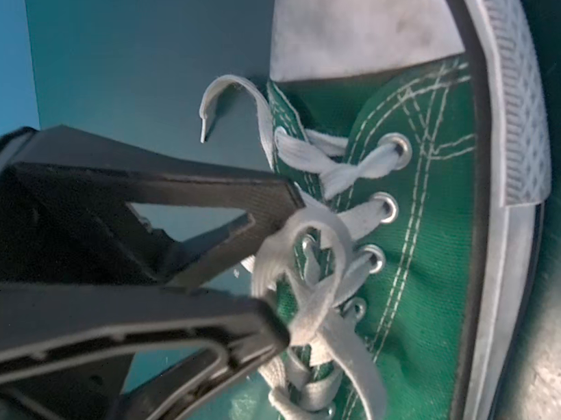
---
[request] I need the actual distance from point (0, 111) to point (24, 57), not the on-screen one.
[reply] The distance is about 0.076 m.
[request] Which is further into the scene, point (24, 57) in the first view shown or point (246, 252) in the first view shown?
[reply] Point (24, 57) in the first view shown is further away.
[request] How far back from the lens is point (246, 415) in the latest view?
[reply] Roughly 0.300 m.
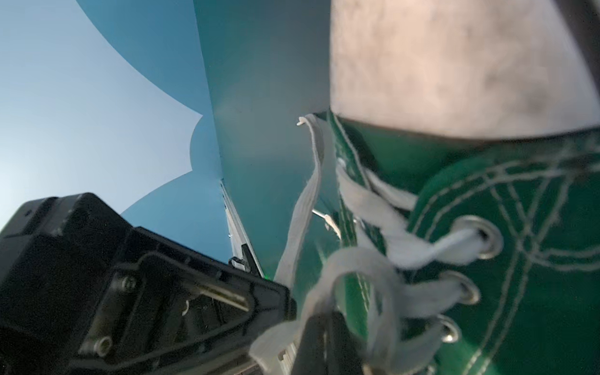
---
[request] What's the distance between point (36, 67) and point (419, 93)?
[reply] Around 0.720 m, point to point.
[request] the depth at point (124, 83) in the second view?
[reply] It's about 0.622 m away.
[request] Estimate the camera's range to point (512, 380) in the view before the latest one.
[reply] 0.144 m, roughly.
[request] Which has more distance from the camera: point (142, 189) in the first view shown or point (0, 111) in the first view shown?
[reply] That would be point (0, 111) in the first view shown.
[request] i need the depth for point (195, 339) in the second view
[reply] That's 0.118 m.
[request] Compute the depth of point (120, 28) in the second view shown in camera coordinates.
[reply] It's about 0.575 m away.
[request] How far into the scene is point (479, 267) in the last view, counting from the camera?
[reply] It's about 0.068 m away.
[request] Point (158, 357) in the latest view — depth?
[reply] Around 0.117 m.
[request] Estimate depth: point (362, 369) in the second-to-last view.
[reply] I'd estimate 0.122 m.
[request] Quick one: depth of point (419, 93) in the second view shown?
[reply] I'd estimate 0.062 m.
